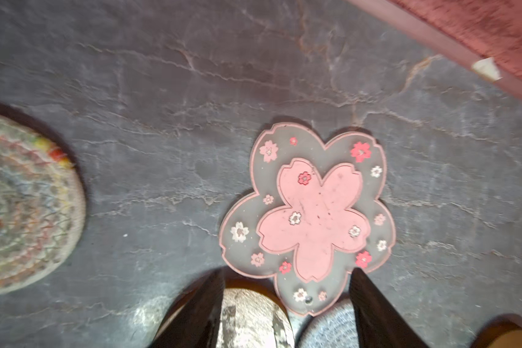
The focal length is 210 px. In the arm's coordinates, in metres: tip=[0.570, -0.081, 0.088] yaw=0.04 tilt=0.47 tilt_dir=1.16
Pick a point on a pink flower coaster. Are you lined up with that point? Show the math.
Pink flower coaster: pixel (308, 209)
Where the gripper would land: (266, 225)
Gap right in the image ≈ 0.035 m
Gap up in the image ≈ 0.010 m
Image right, in the arm's axes = (cos(yaw), sin(yaw)) = (cos(0.04), sin(0.04)) = (0.999, 0.040)
Image up, in the arm's axes = (-sin(yaw), cos(yaw)) = (-0.040, 0.999)
Move = gap right · image right + gap up · image up = 0.035 · (0.999, 0.040) + 0.010 · (-0.040, 0.999) = (0.035, 0.011) m
Target = tip + move = (0.570, -0.081) + (0.035, 0.011) = (0.605, -0.070) m
Distance to move = √(0.035² + 0.011²) = 0.037 m
Lined up (within 0.02 m)? 0.037 ≥ 0.02, so no
